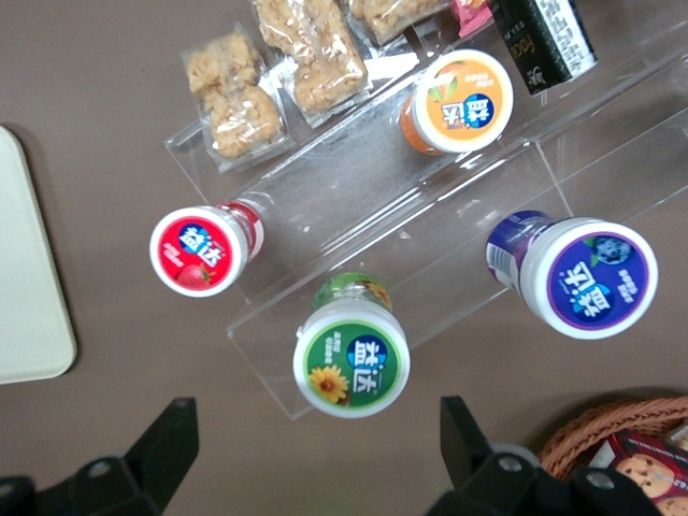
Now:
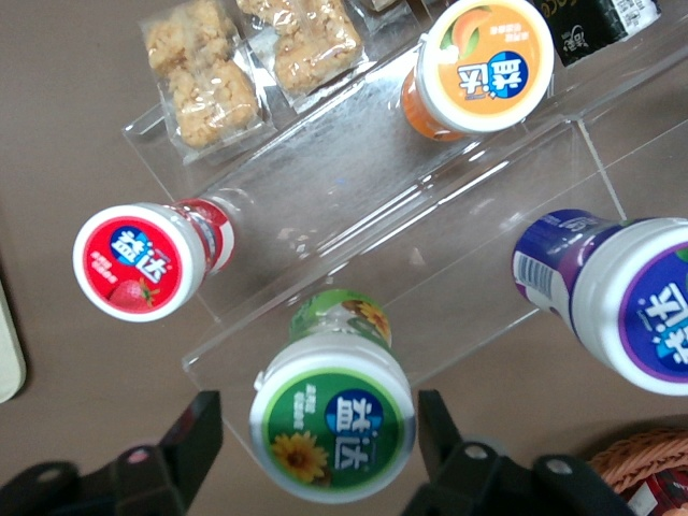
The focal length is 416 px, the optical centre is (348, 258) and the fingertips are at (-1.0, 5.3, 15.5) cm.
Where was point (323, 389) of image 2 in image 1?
[346, 335]
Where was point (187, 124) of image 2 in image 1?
[222, 139]
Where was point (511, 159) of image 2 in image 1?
[485, 171]
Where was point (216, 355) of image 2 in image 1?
[254, 325]
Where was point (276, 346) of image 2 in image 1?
[303, 316]
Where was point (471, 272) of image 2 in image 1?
[455, 260]
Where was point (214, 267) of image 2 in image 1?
[250, 256]
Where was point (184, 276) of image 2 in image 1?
[234, 262]
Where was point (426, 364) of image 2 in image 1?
[420, 332]
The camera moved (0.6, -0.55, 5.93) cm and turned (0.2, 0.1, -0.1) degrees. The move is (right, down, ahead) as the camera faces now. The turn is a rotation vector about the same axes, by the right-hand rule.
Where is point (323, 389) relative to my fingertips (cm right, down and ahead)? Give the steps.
In image 1: (346, 335)
Lens distortion: small
Corrected for the turn = (346, 335) rotated by (-0.2, -0.1, 0.1) degrees = (345, 336)
Parallax in y = 336 − 389 = -53 px
Pixels from centre = 336 − 258 = 78 px
Depth = (focal length × move down − pixels from centre × move ahead) ÷ parallax = (416 × (-0.55) − 78 × 5.93) ÷ (-53) = (-228.8 − 462.54) ÷ (-53) = -691.34 ÷ (-53) = 13.0 cm
Right of the camera = (x − centre x) × depth ÷ focal length = (323 − 348) × 13.0 ÷ 416 = -0.8 cm
Down from the camera = (y − centre y) × depth ÷ focal length = (389 − 258) × 13.0 ÷ 416 = 4.1 cm
From the fingertips = (right, down, depth) − fingertips = (-0.8, 4.1, 13.0) − (-1.0, 5.3, 15.5) = (0.2, -1.2, -2.5) cm
Between the fingers? maybe
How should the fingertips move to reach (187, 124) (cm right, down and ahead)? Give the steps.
In image 1: (222, 139)
Lens distortion: small
Corrected for the turn = (222, 139) rotated by (-0.2, -0.1, 0.1) degrees = (222, 140)
Parallax in x = 222 − 187 = 35 px
Pixels from centre = 222 − 348 = -126 px
Depth = (focal length × move right − pixels from centre × move ahead) ÷ parallax = (416 × 0.6 − (-126) × 5.93) ÷ 35 = (249.6 − (-747.18)) ÷ 35 = 996.78 ÷ 35 = 28.5 cm
Right of the camera = (x − centre x) × depth ÷ focal length = (187 − 348) × 28.5 ÷ 416 = -11.0 cm
Down from the camera = (y − centre y) × depth ÷ focal length = (124 − 258) × 28.5 ÷ 416 = -9.2 cm
From the fingertips = (right, down, depth) − fingertips = (-11.0, -9.2, 28.5) − (-1.0, 5.3, 15.5) = (-10.0, -14.5, 13.0) cm
Between the fingers? no
